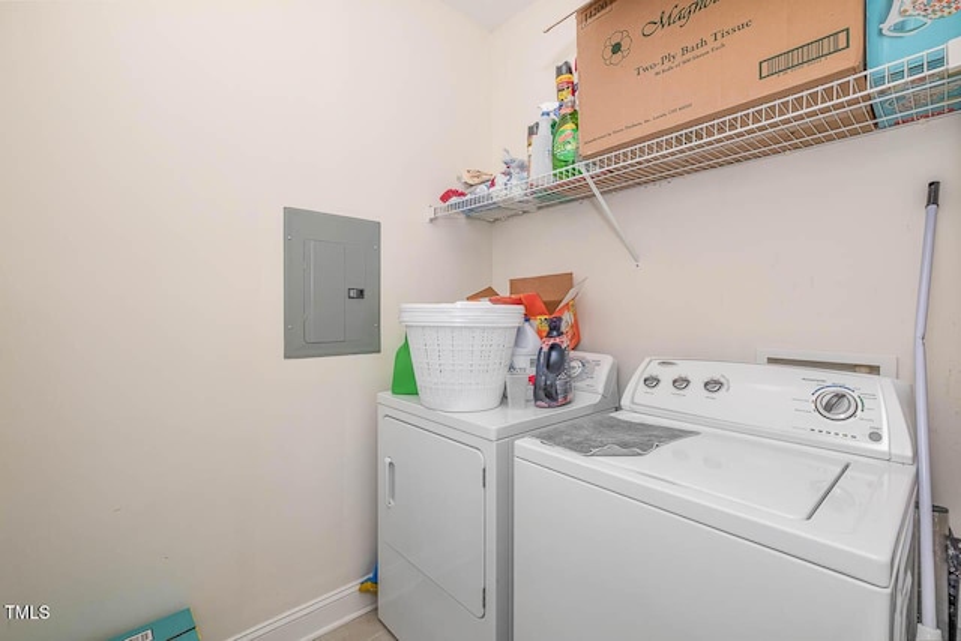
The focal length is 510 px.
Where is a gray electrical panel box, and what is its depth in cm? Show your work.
Position in the image: (331, 284)
Opposite edges: (328, 213), (334, 355)
Size in pixels = sqrt((334 - 328)^2 + (355 - 213)^2) = 142 px
Real size ≈ 56.7 cm
Depth = focal length * real size / size in pixels = 510 * 56.7 / 142 = 203.6 cm
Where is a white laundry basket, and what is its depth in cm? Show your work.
Position in the image: (461, 352)
Opposite edges: (446, 410), (473, 302)
Size in pixels = sqrt((473 - 446)^2 + (410 - 302)^2) = 111 px
Real size ≈ 37.4 cm
Depth = focal length * real size / size in pixels = 510 * 37.4 / 111 = 171.8 cm
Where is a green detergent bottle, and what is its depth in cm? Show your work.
Position in the image: (566, 141)
Opposite edges: (565, 177), (568, 98)
Size in pixels = sqrt((568 - 565)^2 + (177 - 98)^2) = 79 px
Real size ≈ 29.4 cm
Depth = focal length * real size / size in pixels = 510 * 29.4 / 79 = 189.8 cm
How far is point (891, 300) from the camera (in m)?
1.455
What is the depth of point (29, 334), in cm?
148.1
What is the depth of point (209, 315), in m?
1.761
